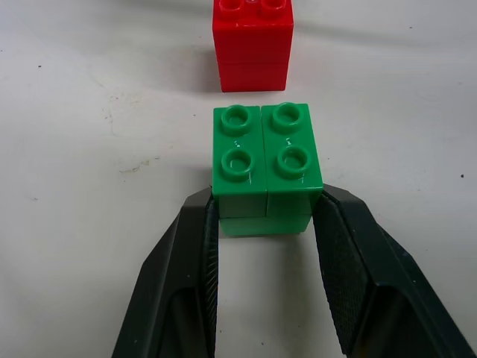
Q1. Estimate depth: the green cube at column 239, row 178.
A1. approx. 8.6 centimetres

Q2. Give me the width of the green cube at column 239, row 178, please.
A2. approx. 1.6 centimetres

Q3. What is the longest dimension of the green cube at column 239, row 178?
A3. approx. 3.7 centimetres

